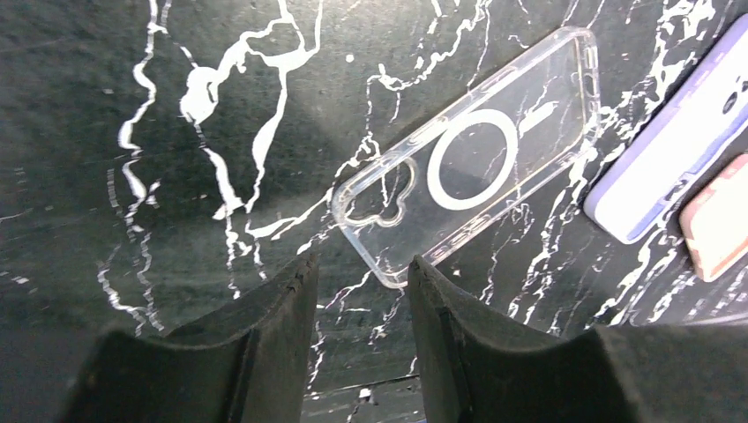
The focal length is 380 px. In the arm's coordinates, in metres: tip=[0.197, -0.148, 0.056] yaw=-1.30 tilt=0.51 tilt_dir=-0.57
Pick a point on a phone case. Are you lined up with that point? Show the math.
Phone case: at (512, 132)
Going straight down, the gripper lands at: (328, 210)
Offset right in the image ≈ 0.104 m
Offset up in the image ≈ 0.025 m
Image right, in the arm's axes = (cos(yaw), sin(yaw)) = (cos(-1.30), sin(-1.30)) = (0.267, -0.964)
Image up, in the arm's axes = (-sin(yaw), cos(yaw)) = (0.964, 0.267)
Move = offset right · image right + offset up · image up = 0.104 · (0.267, -0.964) + 0.025 · (0.964, 0.267) = (0.052, -0.094) m
New position = tip + move = (0.197, -0.148) + (0.052, -0.094) = (0.249, -0.242) m
Length of the move = √(0.052² + (-0.094)²) = 0.107 m
Lined up (within 0.02 m)? 0.107 ≥ 0.02, so no
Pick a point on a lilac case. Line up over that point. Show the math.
Lilac case: at (699, 122)
Going straight down, the gripper lands at: (328, 210)
Offset right in the image ≈ 0.257 m
Offset up in the image ≈ 0.016 m
Image right, in the arm's axes = (cos(yaw), sin(yaw)) = (cos(-1.30), sin(-1.30)) = (0.267, -0.964)
Image up, in the arm's axes = (-sin(yaw), cos(yaw)) = (0.964, 0.267)
Move = offset right · image right + offset up · image up = 0.257 · (0.267, -0.964) + 0.016 · (0.964, 0.267) = (0.084, -0.243) m
New position = tip + move = (0.197, -0.148) + (0.084, -0.243) = (0.281, -0.391) m
Length of the move = √(0.084² + (-0.243)²) = 0.257 m
Already lined up (within 0.02 m)? 0.257 ≥ 0.02, so no
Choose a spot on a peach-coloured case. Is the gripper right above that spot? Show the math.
Peach-coloured case: at (715, 213)
Going straight down, the gripper lands at: (328, 210)
Offset right in the image ≈ 0.347 m
Offset up in the image ≈ -0.077 m
Image right, in the arm's axes = (cos(yaw), sin(yaw)) = (cos(-1.30), sin(-1.30)) = (0.267, -0.964)
Image up, in the arm's axes = (-sin(yaw), cos(yaw)) = (0.964, 0.267)
Move = offset right · image right + offset up · image up = 0.347 · (0.267, -0.964) + (-0.077) · (0.964, 0.267) = (0.018, -0.355) m
New position = tip + move = (0.197, -0.148) + (0.018, -0.355) = (0.215, -0.503) m
Length of the move = √(0.018² + (-0.355)²) = 0.355 m
Lined up (within 0.02 m)? 0.355 ≥ 0.02, so no
